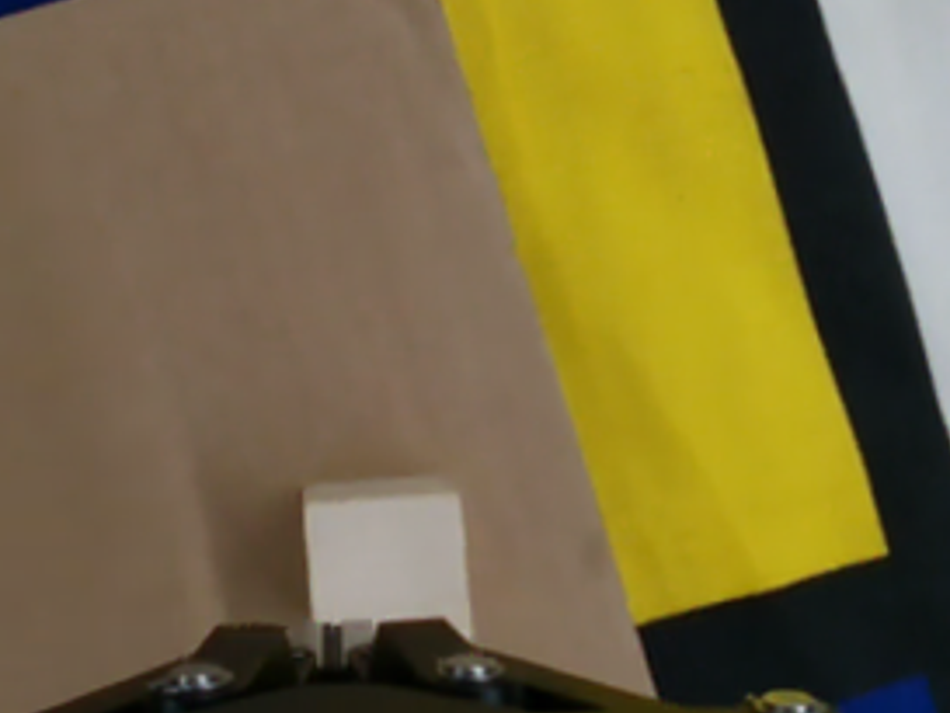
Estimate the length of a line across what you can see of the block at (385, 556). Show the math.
Real span ≈ 3.0 cm
Opposite edges: (307, 556), (464, 556)
Span in the image = 464 - 307 = 157 px
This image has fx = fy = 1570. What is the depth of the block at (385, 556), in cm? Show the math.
Depth = focal length · real span / span in the image = 1570 · 3.0 / 157 = 30.0 cm
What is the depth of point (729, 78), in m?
0.336
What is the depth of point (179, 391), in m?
0.330
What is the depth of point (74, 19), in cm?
33.3
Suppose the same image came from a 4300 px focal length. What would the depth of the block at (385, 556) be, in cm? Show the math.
Depth = focal length · real span / span in the image = 4300 · 3.0 / 157 = 82.2 cm
